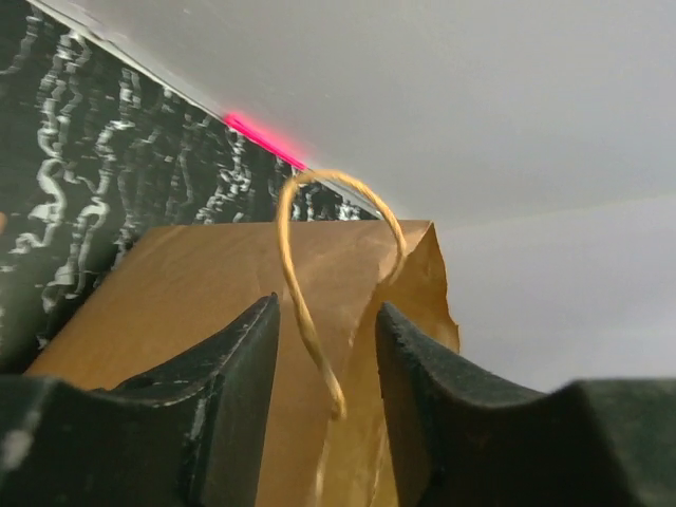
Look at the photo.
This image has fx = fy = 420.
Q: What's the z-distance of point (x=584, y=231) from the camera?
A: 0.80 m
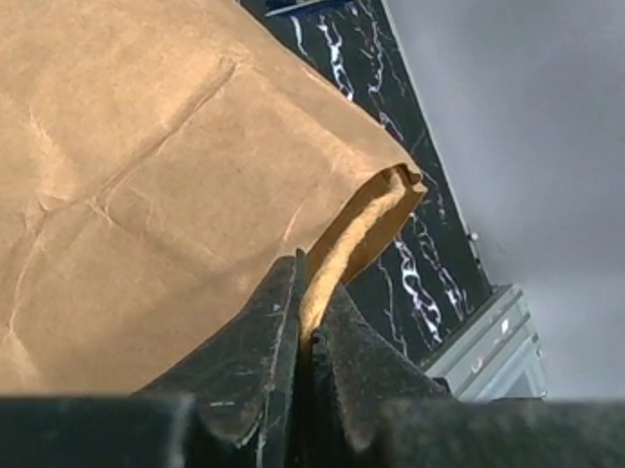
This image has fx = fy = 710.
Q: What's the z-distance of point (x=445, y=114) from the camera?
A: 0.79 m
